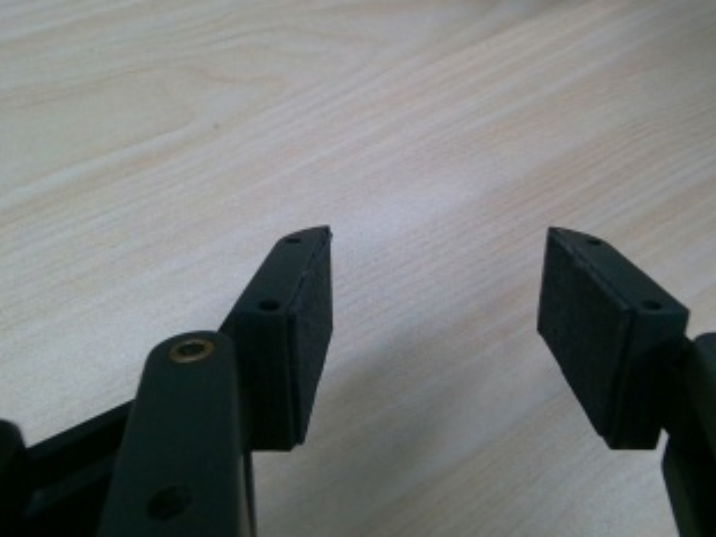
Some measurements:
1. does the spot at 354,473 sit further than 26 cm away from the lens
no
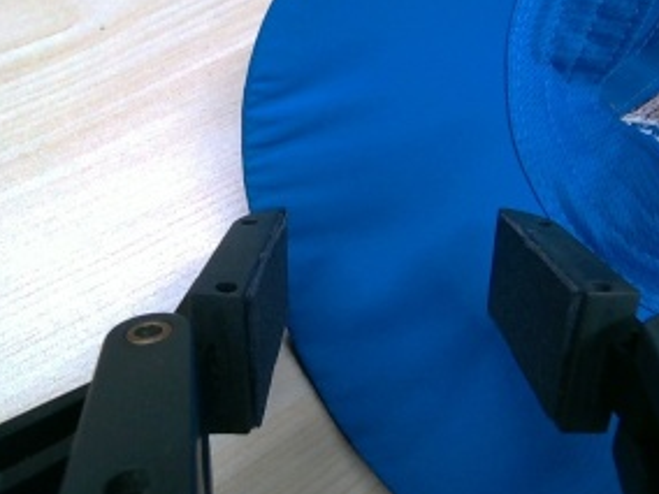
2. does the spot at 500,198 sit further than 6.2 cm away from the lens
yes
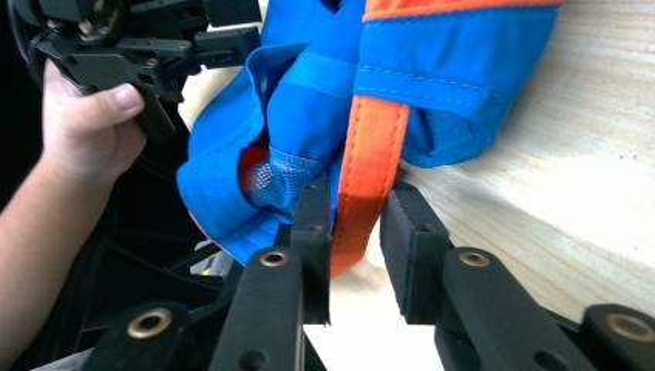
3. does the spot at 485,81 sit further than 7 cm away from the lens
yes
